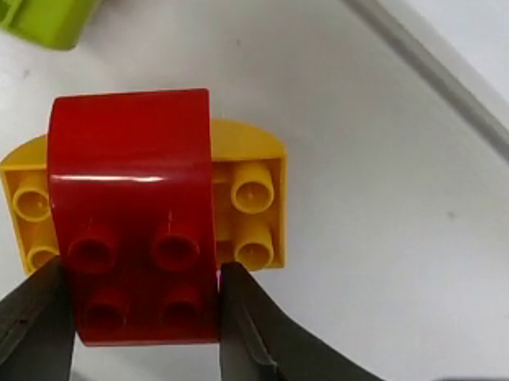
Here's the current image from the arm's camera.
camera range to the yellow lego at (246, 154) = 14 cm.
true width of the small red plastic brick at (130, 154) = 3 cm.
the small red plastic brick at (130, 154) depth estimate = 12 cm.
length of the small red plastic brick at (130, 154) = 5 cm.
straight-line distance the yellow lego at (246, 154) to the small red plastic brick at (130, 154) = 3 cm.
